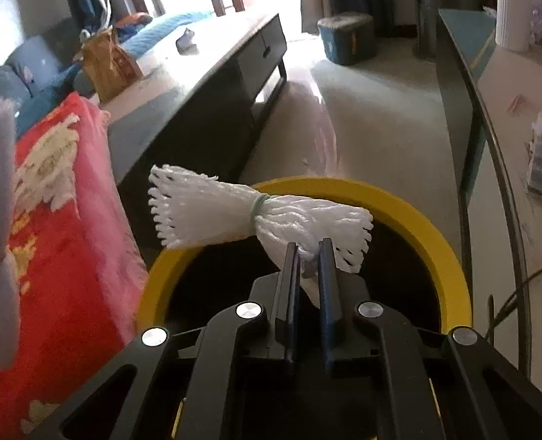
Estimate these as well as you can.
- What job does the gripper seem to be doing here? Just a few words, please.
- Dropping something into a bin
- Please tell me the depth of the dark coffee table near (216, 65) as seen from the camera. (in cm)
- 85.7 cm
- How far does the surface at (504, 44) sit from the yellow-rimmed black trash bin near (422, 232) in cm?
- 69.6 cm
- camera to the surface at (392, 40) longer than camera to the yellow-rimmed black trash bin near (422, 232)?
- yep
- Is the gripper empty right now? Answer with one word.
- No
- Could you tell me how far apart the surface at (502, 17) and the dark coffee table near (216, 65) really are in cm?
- 85.1 cm
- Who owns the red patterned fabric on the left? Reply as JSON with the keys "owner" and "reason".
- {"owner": null, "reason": "The photo doesn't show who owns the fabric."}
